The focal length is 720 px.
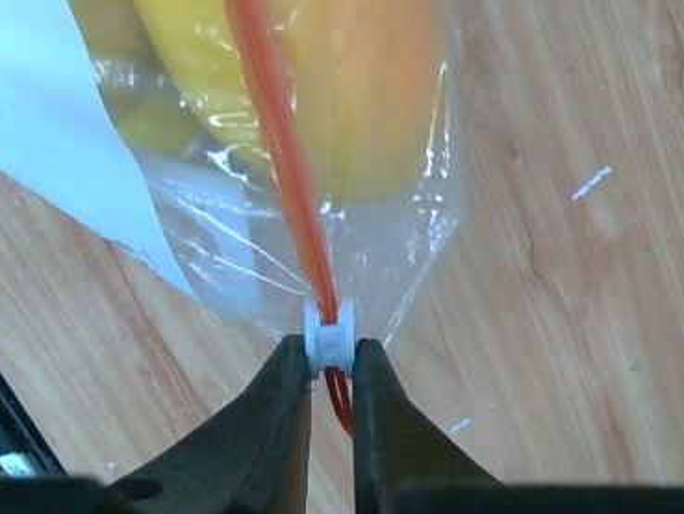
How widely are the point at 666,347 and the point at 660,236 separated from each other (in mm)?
64

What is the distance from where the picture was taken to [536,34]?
13.67 inches

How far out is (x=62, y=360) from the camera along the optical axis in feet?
1.072

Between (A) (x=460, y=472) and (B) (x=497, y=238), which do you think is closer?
(A) (x=460, y=472)

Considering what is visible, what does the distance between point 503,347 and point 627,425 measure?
0.093 meters

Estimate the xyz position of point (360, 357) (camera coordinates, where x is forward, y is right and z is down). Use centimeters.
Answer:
(13.1, 0.3, 1.8)

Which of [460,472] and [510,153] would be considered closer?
[460,472]

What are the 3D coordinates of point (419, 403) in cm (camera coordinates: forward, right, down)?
(36.8, 4.0, 7.5)

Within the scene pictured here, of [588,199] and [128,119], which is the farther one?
[588,199]

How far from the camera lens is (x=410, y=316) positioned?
0.357 metres

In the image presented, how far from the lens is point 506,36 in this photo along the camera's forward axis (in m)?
0.344

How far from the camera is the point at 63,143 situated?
138 millimetres

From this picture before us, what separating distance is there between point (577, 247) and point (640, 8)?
12.4 centimetres

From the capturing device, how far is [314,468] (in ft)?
0.375

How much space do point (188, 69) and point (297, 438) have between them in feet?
0.254

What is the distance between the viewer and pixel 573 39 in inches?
13.84

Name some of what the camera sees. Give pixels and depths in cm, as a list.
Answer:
- white slider [329,336]: 13.4 cm
- zipper [256,64]: 13.9 cm

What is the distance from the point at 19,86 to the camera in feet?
0.443
